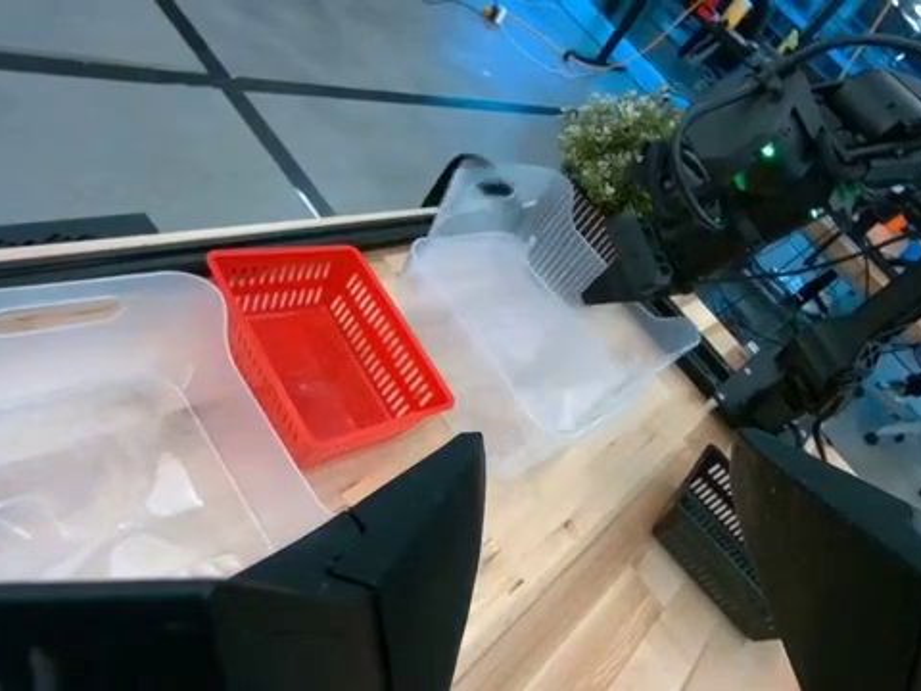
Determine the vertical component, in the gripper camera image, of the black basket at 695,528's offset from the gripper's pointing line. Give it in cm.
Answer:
Down by 26.4 cm.
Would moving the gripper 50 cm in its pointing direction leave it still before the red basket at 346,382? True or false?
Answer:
False.
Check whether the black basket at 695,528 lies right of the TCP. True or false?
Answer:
True.
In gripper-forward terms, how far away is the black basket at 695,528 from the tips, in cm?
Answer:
Around 34.6 cm.
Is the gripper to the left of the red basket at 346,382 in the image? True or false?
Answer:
False.
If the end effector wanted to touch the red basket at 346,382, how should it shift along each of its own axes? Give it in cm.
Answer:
Left by 16.5 cm / down by 12.5 cm / forward by 33.3 cm.
